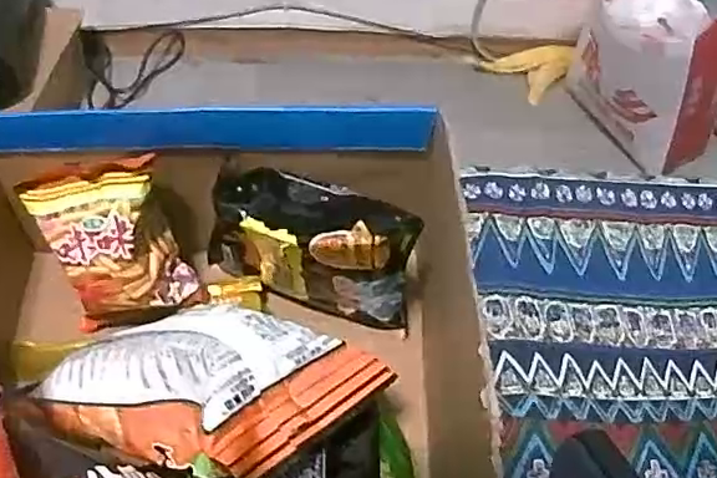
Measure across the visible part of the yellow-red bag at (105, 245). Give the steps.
Actual size ≈ 5.6 cm
Endpoints: (59, 262), (169, 222)
Size in pixels = √((169 - 59)² + (262 - 222)²) = 117 px
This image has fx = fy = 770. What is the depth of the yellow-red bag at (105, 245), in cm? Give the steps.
Distance = focal length × actual size / size in pixels = 770 × 5.6 / 117 = 36.9 cm
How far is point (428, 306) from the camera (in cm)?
35.7
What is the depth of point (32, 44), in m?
0.903
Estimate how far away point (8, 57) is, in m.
0.825
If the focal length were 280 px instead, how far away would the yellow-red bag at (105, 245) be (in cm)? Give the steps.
Distance = focal length × actual size / size in pixels = 280 × 5.6 / 117 = 13.4 cm
